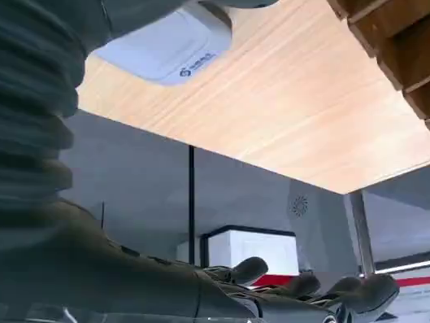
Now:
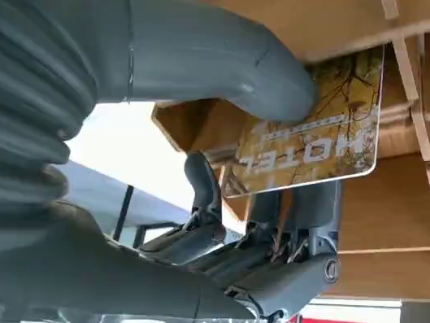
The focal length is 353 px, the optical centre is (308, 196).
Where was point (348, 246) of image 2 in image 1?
out of view
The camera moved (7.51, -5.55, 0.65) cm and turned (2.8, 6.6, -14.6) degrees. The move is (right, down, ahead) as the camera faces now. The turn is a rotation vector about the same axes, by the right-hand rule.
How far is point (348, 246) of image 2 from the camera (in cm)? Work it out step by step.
Same point in image 1: out of view, so can't triangulate
Depth by eye ~ 19.2 cm
